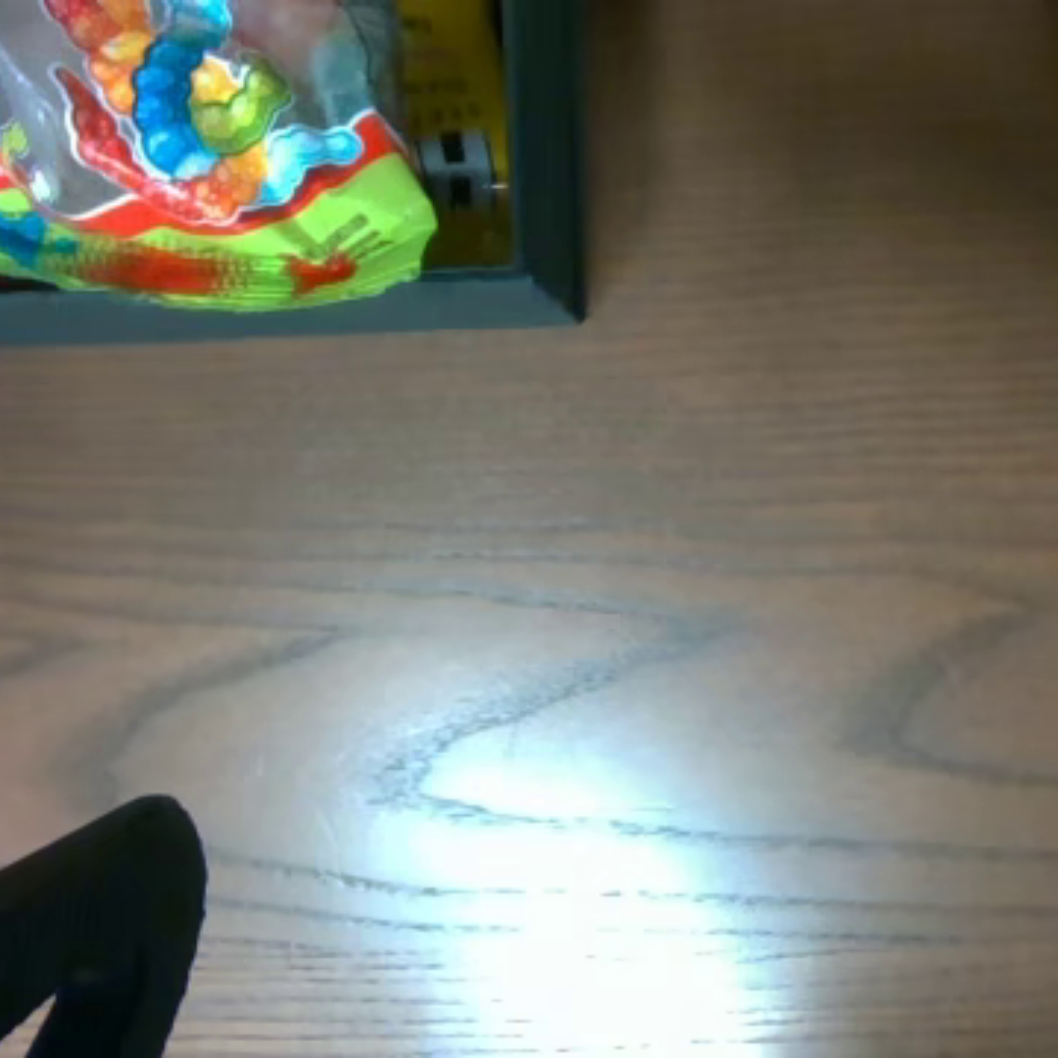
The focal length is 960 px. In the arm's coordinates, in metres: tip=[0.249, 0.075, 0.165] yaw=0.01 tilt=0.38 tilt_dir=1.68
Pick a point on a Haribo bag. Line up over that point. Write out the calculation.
Haribo bag: at (168, 163)
Spot straight below the gripper: (686, 619)
Error right in the picture ≈ -0.085 m
Error up in the picture ≈ 0.092 m
Picture right, in the arm's axes = (cos(yaw), sin(yaw)) = (cos(0.01), sin(0.01)) = (1.000, 0.010)
Picture up, in the arm's axes = (-sin(yaw), cos(yaw)) = (-0.010, 1.000)
Move = error right * picture right + error up * picture up = -0.085 * (1.000, 0.010) + 0.092 * (-0.010, 1.000) = (-0.086, 0.091) m
Goal = tip + move = (0.249, 0.075) + (-0.086, 0.091) = (0.163, 0.166) m
Length of the move = sqrt((-0.086)^2 + 0.091^2) = 0.125 m
Lined up before moving (within 0.02 m)? 0.125 >= 0.02, so no
